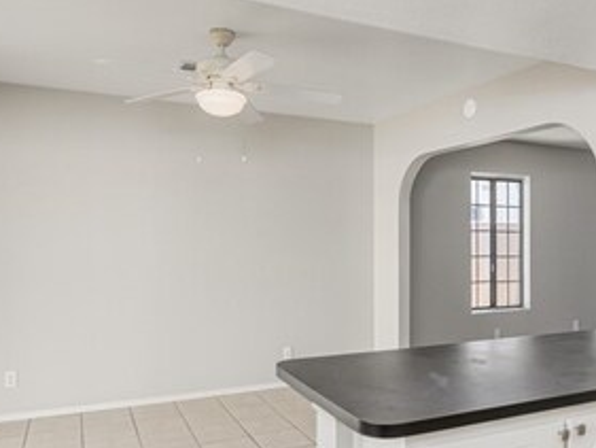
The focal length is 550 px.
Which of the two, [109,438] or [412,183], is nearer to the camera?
[109,438]

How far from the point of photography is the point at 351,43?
10.7 feet

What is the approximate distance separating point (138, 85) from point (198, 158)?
0.82 m

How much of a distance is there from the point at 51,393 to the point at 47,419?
19 centimetres

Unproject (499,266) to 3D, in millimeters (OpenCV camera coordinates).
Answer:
(2413, 506, 6354)

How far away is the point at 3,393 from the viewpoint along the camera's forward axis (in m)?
4.30

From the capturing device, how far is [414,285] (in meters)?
5.67

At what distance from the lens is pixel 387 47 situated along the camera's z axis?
3.31 meters

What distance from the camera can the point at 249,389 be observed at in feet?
16.3

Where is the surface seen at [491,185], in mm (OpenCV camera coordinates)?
(2279, -442, 6299)

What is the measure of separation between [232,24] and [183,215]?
2.15 m

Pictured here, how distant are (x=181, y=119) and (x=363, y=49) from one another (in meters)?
2.00

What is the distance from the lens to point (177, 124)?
189 inches

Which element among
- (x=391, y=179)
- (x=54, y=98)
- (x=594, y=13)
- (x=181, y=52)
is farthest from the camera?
(x=391, y=179)

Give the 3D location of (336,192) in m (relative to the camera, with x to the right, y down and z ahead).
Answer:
(0.40, -0.30, 5.36)

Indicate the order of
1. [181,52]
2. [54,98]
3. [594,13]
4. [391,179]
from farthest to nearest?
1. [391,179]
2. [54,98]
3. [181,52]
4. [594,13]

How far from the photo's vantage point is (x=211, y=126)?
192 inches

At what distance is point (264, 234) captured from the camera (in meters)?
5.08

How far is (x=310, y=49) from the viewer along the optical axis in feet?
11.1

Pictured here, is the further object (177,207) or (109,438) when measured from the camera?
(177,207)

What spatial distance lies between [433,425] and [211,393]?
382 centimetres

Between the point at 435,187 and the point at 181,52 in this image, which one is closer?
the point at 181,52

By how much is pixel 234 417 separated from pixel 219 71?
263 cm
